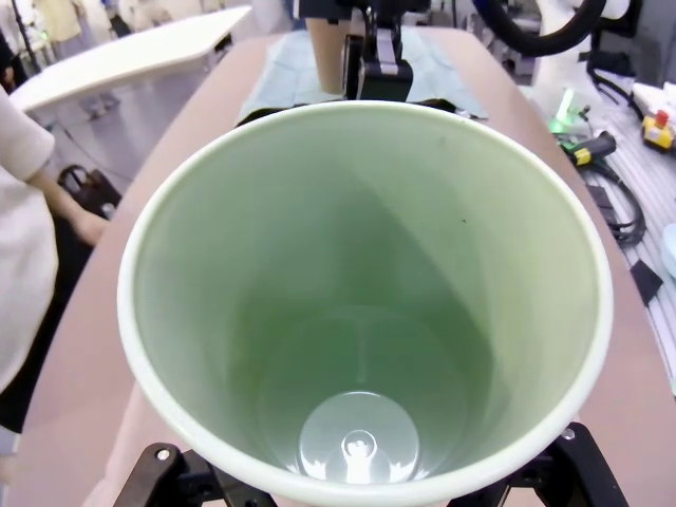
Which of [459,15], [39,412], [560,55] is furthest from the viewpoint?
[459,15]

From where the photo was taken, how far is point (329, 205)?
13.3cm

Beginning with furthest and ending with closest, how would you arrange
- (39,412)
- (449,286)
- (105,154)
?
(105,154)
(39,412)
(449,286)

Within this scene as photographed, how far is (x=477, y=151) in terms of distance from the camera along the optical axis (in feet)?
0.35

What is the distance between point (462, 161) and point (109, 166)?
2.57 meters

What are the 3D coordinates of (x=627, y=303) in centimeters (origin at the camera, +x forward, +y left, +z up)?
(29.6, -27.9, -4.2)

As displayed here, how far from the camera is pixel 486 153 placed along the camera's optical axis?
0.347ft

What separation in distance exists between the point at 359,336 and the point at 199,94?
645 mm

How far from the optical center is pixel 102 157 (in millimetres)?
2177

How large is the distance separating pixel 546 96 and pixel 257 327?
0.89 metres

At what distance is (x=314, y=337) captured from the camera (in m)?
0.16

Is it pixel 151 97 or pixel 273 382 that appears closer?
pixel 273 382

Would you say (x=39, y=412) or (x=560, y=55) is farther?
(x=560, y=55)

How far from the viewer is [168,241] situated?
0.10 meters

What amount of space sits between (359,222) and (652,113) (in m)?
1.08

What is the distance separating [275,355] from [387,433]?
6.3 cm

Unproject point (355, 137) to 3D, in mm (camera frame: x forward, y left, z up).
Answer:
(120, -5, 39)

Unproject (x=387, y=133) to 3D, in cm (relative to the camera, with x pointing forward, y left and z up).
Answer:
(11.8, -1.5, 4.1)

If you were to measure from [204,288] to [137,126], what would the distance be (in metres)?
2.92

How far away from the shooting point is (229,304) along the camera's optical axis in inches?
4.89

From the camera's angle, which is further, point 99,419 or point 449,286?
point 99,419

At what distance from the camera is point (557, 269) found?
90 mm

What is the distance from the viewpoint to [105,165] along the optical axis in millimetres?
2125
